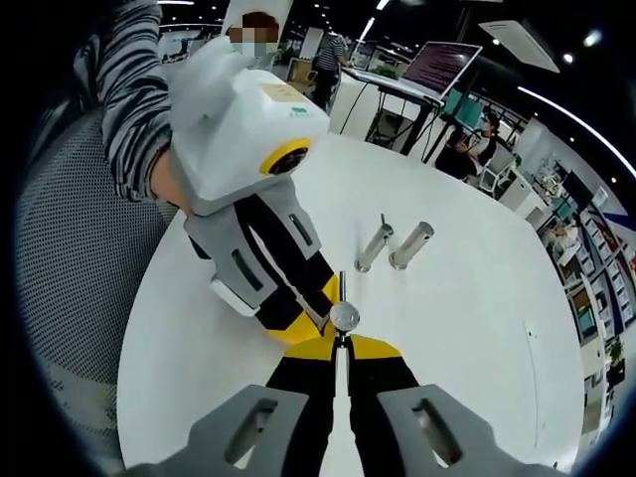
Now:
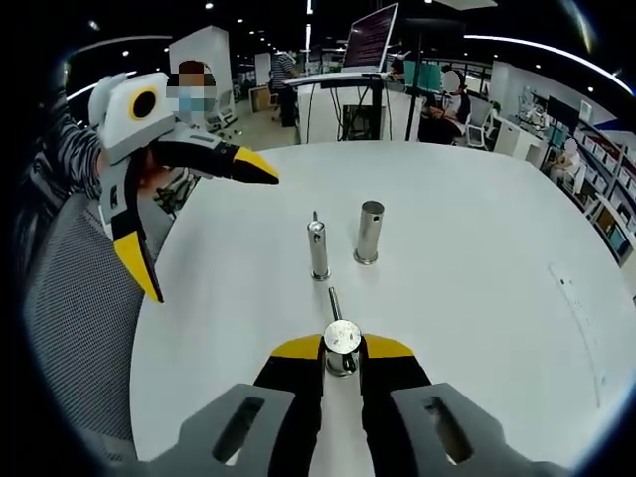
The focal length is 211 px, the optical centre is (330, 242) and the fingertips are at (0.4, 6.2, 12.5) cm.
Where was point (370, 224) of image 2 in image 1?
[418, 239]
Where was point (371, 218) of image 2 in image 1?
[423, 236]
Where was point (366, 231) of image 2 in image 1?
[412, 243]
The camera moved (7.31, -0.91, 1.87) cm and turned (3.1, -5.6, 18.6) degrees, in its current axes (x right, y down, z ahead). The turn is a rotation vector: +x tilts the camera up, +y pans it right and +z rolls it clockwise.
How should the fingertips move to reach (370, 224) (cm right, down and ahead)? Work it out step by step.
Same point in image 1: (418, 239)
Lens distortion: too large to triangulate
Depth ≈ 17.8 cm
Right of the camera = (x - centre x) * depth / focal length = (370 - 330) * 17.8 / 211 = 3.4 cm
Down from the camera = (y - centre y) * depth / focal length = (224 - 242) * 17.8 / 211 = -1.5 cm
Offset = (right, down, depth) - fingertips = (3.4, -1.5, 17.8) - (0.4, 6.2, 12.5) = (3.0, -7.7, 5.3) cm
Between the fingers? no
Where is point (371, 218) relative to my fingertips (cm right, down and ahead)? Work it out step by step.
Same point in image 1: (423, 236)
Lens distortion: too large to triangulate
Depth ≈ 17.4 cm
Right of the camera = (x - centre x) * depth / focal length = (371 - 330) * 17.4 / 211 = 3.4 cm
Down from the camera = (y - centre y) * depth / focal length = (218 - 242) * 17.4 / 211 = -2.0 cm
Offset = (right, down, depth) - fingertips = (3.4, -2.0, 17.4) - (0.4, 6.2, 12.5) = (3.0, -8.2, 4.9) cm
Between the fingers? no
